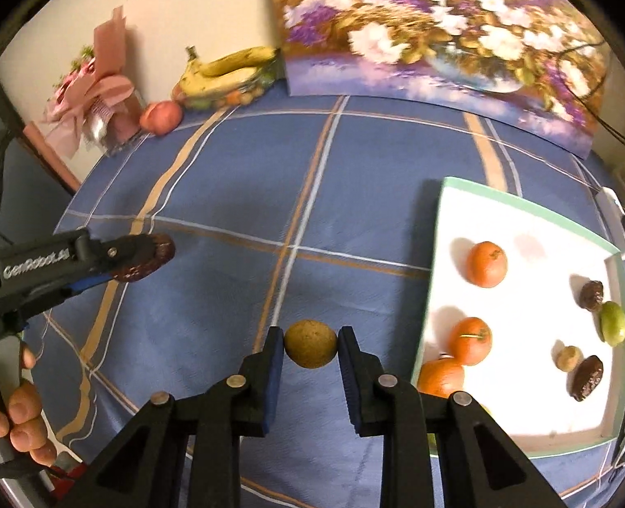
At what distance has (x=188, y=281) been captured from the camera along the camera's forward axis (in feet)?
0.742

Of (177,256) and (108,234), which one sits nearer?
(177,256)

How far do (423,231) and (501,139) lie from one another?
232 millimetres

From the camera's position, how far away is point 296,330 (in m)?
0.114

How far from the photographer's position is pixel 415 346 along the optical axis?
0.169 m

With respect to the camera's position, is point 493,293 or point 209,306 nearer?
point 493,293

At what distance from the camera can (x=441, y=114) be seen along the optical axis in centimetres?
29.9

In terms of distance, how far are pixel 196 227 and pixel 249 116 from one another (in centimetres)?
22.1

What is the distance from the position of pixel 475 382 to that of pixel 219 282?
9.27 inches

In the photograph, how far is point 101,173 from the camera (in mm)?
416

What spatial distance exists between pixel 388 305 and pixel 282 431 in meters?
0.127

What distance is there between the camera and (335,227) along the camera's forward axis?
22.8cm

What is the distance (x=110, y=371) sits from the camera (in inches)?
7.44

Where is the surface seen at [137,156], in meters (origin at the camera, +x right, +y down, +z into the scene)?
(-0.352, -0.204, 0.391)

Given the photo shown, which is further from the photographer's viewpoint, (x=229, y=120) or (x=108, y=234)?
(x=229, y=120)

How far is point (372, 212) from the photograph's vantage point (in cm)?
23.0

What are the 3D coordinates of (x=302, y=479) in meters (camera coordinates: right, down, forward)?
(-0.007, 0.165, 0.129)

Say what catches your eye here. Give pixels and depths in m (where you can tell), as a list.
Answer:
- round tan fruit (310, 343): 0.109 m
- green fruit (614, 324)
- white tray (510, 217): 0.201 m
